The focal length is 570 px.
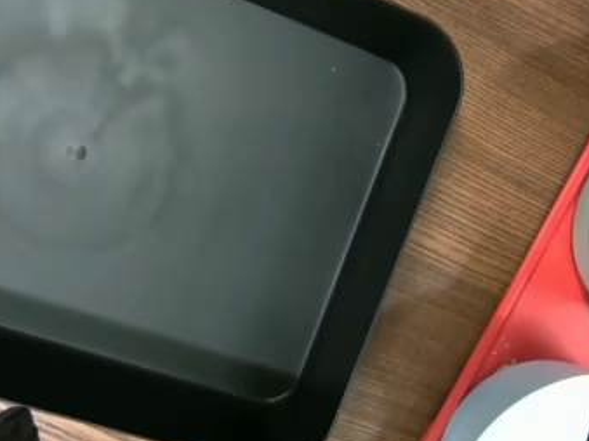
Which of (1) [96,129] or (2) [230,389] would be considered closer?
(1) [96,129]

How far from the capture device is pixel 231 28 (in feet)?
0.780

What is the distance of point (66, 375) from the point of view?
237mm

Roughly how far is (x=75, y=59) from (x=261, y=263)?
114 mm

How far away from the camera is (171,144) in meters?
0.242

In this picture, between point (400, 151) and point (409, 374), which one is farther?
point (409, 374)

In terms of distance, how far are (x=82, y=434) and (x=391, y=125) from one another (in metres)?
0.199

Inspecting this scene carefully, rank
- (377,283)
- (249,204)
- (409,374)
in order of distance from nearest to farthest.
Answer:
(377,283), (249,204), (409,374)

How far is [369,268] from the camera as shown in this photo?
23.6 centimetres

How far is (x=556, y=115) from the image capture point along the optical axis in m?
0.258

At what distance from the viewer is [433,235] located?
26.1 cm

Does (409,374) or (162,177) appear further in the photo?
(409,374)

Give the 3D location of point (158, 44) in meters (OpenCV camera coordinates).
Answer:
(-0.055, -0.072, 0.236)

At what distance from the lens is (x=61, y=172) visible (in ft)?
0.788

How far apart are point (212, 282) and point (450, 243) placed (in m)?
0.111

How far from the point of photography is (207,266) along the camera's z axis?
25.1 cm

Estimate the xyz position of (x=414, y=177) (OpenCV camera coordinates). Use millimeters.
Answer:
(48, -17, 224)

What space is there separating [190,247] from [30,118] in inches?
3.28

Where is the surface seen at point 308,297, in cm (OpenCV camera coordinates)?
(0.7, 3.5, 25.7)

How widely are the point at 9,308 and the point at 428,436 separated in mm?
198

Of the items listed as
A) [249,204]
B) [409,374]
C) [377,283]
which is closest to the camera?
[377,283]

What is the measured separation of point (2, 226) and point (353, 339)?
15.4 cm

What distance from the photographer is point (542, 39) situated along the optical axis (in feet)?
0.829
